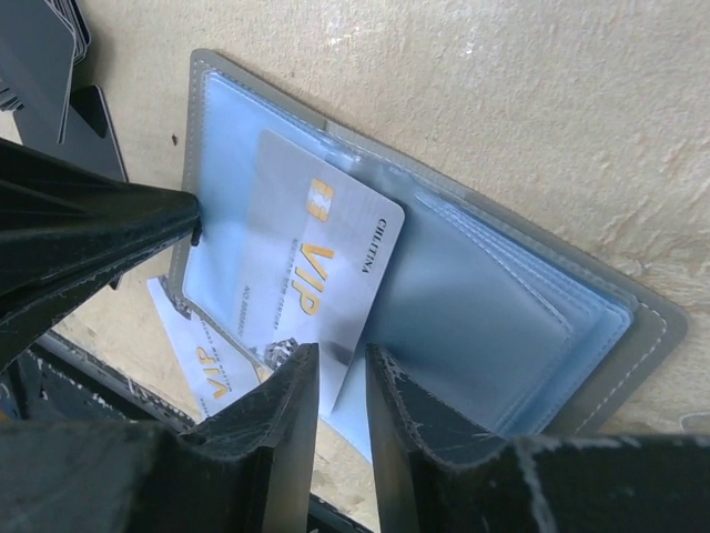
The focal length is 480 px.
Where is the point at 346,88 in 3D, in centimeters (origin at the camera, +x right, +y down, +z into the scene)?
(-0.2, -4.9, 13.5)

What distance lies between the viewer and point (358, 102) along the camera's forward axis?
13.4 centimetres

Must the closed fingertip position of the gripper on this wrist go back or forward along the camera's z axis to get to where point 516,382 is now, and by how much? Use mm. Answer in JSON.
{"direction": "back", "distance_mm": 18}

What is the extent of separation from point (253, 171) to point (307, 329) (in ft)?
0.18

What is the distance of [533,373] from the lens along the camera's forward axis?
0.13 meters

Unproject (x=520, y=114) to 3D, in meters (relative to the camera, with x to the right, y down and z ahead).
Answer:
(0.038, -0.035, 0.112)

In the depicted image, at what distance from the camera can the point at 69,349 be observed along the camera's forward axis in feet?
1.02

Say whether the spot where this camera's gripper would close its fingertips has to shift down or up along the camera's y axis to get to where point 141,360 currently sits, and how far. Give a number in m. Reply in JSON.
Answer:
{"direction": "down", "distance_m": 0.023}

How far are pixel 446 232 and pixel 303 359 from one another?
5.0 centimetres

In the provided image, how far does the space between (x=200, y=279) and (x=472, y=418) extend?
0.12 metres

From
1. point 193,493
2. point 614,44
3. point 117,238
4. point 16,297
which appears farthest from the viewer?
point 117,238

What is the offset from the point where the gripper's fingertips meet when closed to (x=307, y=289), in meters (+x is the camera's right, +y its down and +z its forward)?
(-0.011, -0.021, 0.009)

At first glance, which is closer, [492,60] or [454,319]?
[492,60]

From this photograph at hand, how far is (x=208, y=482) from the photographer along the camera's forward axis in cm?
4.3

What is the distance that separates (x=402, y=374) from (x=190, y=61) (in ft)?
0.42

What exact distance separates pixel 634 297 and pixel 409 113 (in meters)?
0.07

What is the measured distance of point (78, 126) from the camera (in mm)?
212

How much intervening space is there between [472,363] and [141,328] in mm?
180

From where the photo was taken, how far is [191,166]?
0.18 metres

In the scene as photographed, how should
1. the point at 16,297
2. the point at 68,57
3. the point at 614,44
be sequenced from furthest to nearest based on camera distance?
the point at 68,57 → the point at 16,297 → the point at 614,44

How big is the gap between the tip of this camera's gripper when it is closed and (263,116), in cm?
7.8

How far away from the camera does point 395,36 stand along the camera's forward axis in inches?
4.81

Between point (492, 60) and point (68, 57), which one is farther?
point (68, 57)

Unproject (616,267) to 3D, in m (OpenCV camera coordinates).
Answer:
(0.060, 0.000, 0.111)

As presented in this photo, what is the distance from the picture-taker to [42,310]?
0.438ft

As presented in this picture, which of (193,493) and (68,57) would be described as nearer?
(193,493)

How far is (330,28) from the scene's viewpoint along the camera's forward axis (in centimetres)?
13.1
